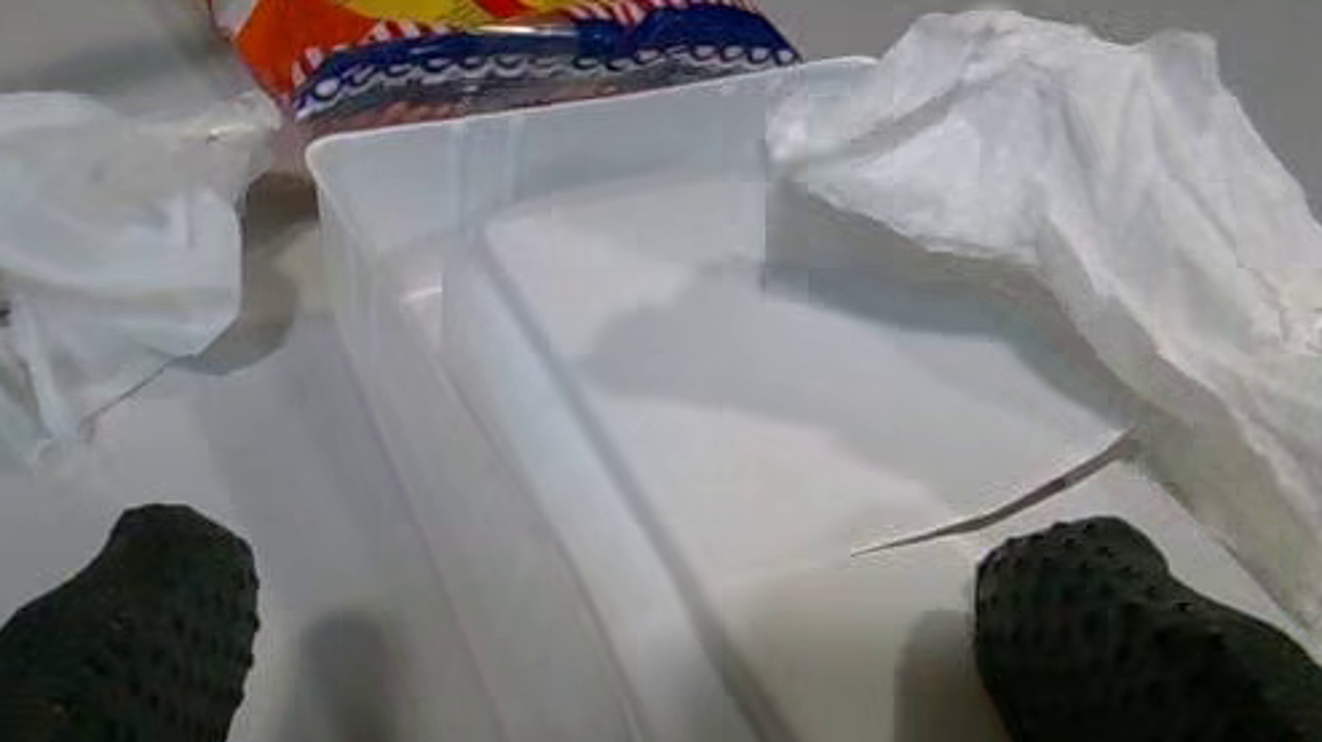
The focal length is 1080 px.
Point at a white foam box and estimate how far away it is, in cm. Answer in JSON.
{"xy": [662, 389], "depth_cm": 11.9}
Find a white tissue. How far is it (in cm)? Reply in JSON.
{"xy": [20, 253], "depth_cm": 14.4}
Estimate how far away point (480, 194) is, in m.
0.156
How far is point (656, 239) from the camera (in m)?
0.138
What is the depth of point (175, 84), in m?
0.218
